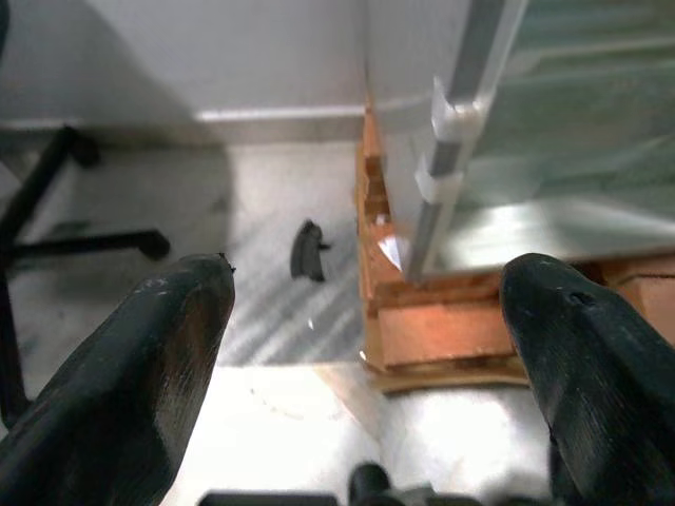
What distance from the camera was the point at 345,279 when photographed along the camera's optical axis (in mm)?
784

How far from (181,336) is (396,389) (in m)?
0.666

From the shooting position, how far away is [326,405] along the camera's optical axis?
2.249 feet

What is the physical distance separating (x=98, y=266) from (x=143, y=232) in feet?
0.404

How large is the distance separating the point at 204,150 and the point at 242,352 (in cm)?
43.7

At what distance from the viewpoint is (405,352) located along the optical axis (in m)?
0.649

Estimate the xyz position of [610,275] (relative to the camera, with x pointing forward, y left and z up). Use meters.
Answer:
(0.603, -0.383, -0.033)

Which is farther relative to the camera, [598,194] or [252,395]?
[252,395]

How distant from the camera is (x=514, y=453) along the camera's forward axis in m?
0.645

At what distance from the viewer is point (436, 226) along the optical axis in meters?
0.408

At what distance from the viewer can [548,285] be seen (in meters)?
0.079

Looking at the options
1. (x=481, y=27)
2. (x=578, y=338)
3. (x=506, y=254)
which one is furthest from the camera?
(x=506, y=254)

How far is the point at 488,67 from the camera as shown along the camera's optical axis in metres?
0.241

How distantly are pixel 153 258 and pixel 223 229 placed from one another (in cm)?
14.1

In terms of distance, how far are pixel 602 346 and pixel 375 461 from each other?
25.87 inches

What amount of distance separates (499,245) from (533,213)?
6.8cm

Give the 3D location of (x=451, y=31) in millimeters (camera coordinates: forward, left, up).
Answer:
(239, -63, 125)

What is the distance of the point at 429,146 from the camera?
317 millimetres

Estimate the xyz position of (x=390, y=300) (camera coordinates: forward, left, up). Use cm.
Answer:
(65.6, -7.6, -7.4)

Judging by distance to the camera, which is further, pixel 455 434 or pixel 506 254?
pixel 455 434

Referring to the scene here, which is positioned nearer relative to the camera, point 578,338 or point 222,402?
point 578,338

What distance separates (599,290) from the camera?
73mm

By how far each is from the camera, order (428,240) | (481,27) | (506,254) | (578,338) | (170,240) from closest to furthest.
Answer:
(578,338) → (481,27) → (428,240) → (506,254) → (170,240)
